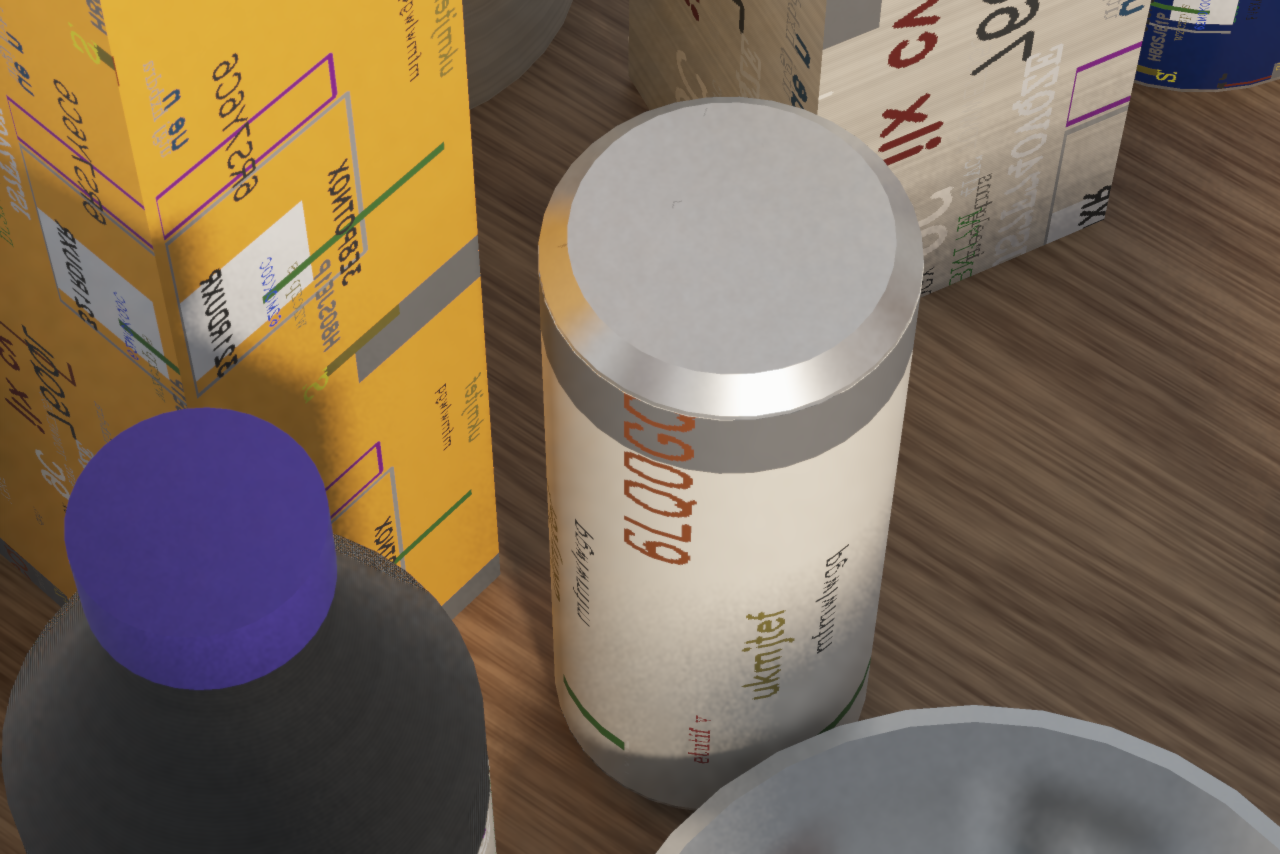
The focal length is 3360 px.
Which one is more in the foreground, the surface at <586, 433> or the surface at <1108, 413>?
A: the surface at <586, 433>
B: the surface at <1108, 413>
A: the surface at <586, 433>
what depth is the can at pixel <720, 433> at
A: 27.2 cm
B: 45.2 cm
B: 45.2 cm
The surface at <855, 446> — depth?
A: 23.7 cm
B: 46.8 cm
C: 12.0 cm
B: 46.8 cm
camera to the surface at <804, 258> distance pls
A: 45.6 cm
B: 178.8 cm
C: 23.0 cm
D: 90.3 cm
A: 45.6 cm
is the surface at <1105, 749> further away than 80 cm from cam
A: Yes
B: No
B: No
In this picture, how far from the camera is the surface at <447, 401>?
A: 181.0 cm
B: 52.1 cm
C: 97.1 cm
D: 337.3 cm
B: 52.1 cm
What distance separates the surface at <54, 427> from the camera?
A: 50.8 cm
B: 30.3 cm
A: 50.8 cm
